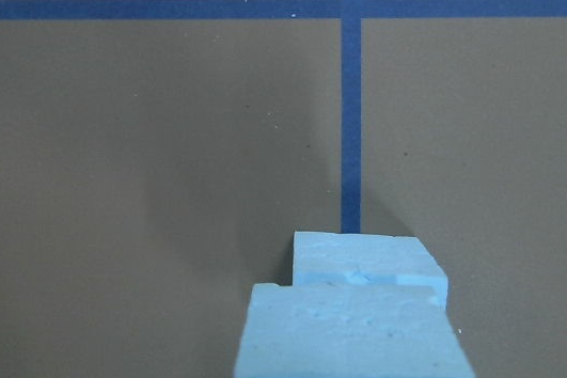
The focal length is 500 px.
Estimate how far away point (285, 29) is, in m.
0.25
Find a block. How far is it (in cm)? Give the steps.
Position in the image: (358, 260)
Edge pixels: (294, 252), (445, 274)
Apparent span = √((445 − 294)² + (274 − 252)²) = 153 px
Actual span ≈ 6.5 cm
Distance from the camera = focal length × actual span ÷ apparent span = 500 × 6.5 ÷ 153 = 21.2 cm
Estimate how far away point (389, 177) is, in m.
0.25
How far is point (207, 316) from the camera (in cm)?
25.5
